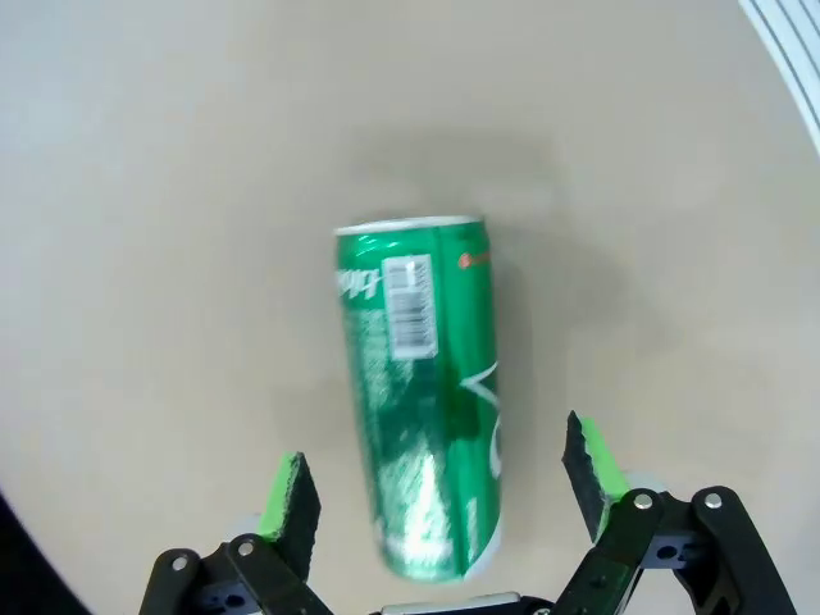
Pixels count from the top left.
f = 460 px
How wide is the green can at x=414, y=276, for grasping purposes (centimetres)? A rough figure will do.
=> About 5 centimeters.
